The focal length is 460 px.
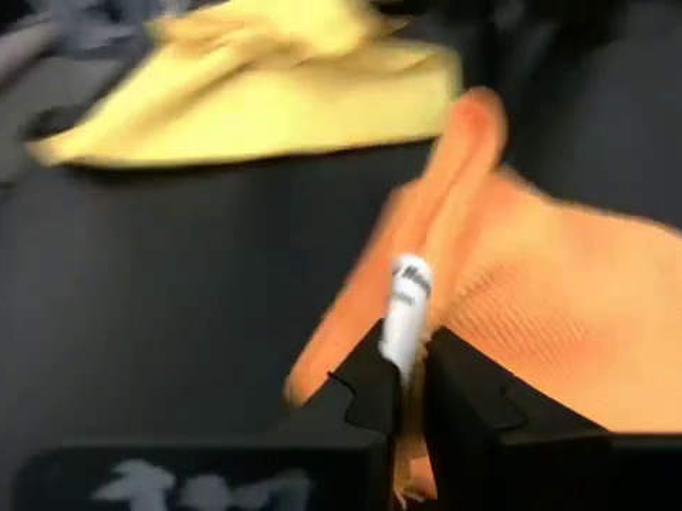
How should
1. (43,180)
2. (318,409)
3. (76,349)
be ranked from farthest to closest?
(43,180) → (76,349) → (318,409)

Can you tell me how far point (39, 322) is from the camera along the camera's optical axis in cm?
24.1

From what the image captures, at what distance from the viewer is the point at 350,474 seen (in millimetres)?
35

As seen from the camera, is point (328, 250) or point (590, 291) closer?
point (590, 291)

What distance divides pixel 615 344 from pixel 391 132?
0.18 metres

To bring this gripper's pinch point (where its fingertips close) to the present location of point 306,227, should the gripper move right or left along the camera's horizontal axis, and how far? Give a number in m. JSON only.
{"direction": "left", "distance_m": 0.035}

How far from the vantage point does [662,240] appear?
208 mm

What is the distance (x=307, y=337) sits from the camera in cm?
22.2

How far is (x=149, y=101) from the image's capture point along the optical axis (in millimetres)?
320

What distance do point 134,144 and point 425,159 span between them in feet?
0.61

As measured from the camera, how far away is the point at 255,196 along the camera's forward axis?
0.28m

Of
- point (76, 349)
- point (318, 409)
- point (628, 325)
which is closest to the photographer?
point (318, 409)

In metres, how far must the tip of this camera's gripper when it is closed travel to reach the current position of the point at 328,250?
0.15

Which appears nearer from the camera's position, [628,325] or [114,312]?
[628,325]

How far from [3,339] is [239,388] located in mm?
127

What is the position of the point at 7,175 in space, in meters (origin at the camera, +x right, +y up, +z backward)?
(-0.220, 0.053, -0.313)

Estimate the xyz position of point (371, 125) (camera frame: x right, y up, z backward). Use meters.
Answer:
(0.021, 0.086, -0.305)

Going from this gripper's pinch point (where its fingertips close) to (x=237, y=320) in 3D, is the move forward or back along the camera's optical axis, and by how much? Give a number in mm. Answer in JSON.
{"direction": "forward", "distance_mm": 123}

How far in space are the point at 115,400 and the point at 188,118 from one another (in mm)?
192

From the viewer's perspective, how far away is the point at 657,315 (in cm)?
18.8

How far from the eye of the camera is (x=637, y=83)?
0.32 metres

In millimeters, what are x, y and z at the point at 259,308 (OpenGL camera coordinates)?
(-41, -27, -234)

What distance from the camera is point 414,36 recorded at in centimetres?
37.6

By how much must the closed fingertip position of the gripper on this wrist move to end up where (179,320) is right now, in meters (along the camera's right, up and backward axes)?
(-0.096, -0.013, -0.126)

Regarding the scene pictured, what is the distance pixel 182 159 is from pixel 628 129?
28.8 cm

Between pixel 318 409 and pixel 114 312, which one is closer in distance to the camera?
pixel 318 409

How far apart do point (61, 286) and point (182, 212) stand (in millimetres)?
75
